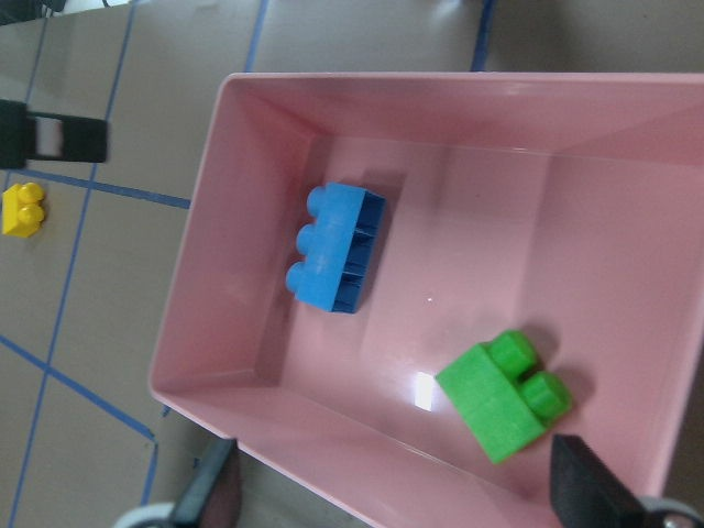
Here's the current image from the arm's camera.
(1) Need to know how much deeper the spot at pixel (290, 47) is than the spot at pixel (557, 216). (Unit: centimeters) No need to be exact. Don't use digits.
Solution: Sixteen centimetres
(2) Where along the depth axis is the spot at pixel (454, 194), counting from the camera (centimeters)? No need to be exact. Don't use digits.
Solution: Thirty-seven centimetres
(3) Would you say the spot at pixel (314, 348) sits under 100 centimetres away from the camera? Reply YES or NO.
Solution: YES
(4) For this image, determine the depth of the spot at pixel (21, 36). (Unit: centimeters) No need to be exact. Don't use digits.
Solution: Eighty-two centimetres
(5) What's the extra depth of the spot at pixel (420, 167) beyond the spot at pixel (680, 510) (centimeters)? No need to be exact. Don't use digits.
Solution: Twenty-nine centimetres
